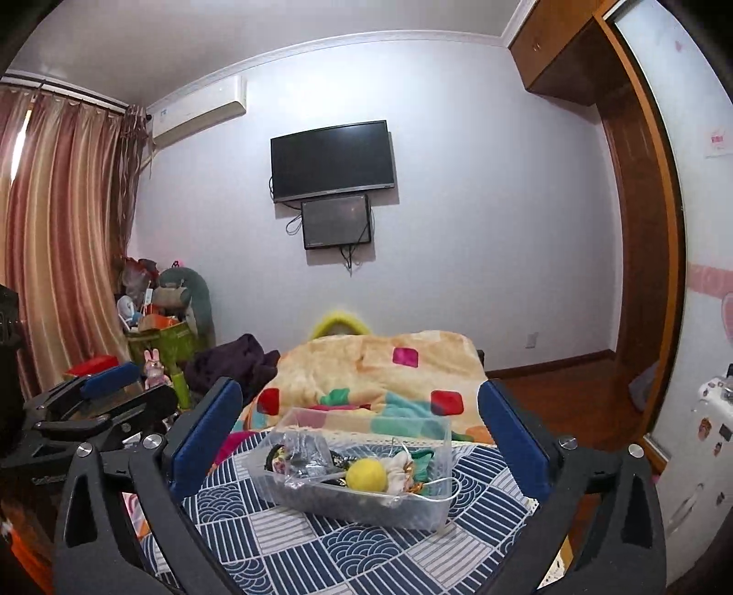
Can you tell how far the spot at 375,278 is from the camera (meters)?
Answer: 1.69
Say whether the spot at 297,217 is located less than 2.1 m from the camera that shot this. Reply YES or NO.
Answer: YES
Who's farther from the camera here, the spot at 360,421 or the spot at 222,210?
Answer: spot at 222,210
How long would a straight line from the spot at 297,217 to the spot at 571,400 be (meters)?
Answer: 2.03
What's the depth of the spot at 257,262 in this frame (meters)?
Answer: 1.74
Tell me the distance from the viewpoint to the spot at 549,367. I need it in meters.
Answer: 1.68
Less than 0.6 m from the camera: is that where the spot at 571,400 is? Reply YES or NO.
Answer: NO
